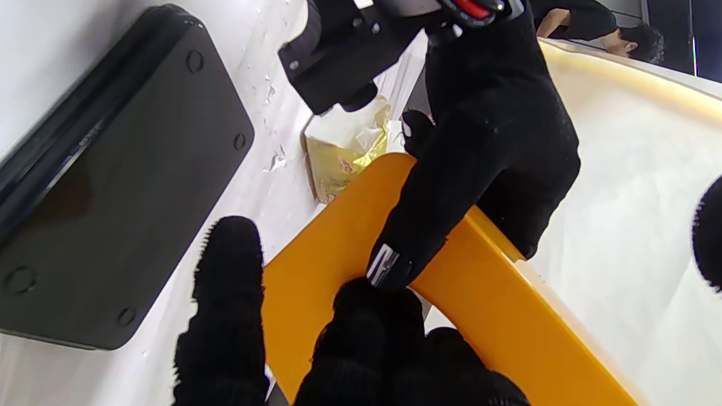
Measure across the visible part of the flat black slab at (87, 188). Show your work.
Physical size ≈ 10.3 cm
Edge pixels: (28, 133), (174, 269)
Size in the image = √((174 − 28)² + (269 − 133)²) = 200 px
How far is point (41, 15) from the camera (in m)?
0.149
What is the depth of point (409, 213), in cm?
14.6
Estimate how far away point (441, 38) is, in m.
0.160
